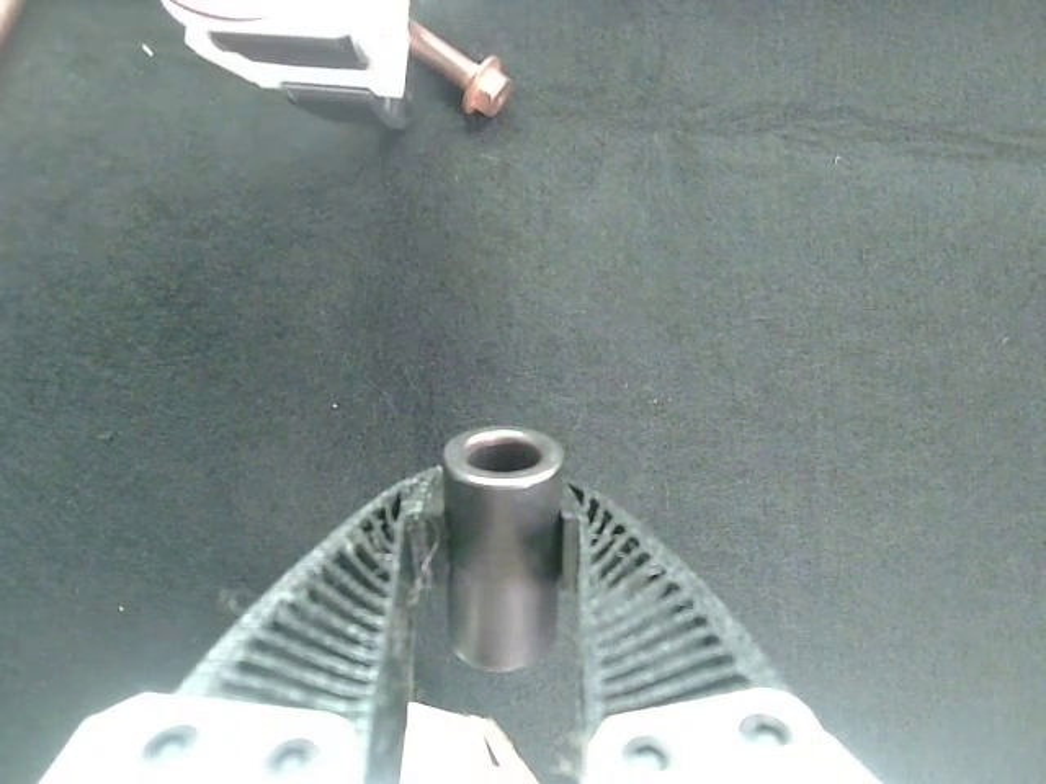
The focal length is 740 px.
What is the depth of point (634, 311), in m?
0.258
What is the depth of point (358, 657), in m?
0.089
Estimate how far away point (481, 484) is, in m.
0.115
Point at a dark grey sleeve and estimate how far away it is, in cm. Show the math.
Pixel: (502, 543)
Opposite edges: (502, 426), (508, 670)
Span in pixels = sqrt((508 - 502)**2 + (670 - 426)**2) = 244 px
Actual span ~ 4.2 cm
Distance from the camera = focal length * actual span / span in pixels = 740 * 4.2 / 244 = 12.7 cm
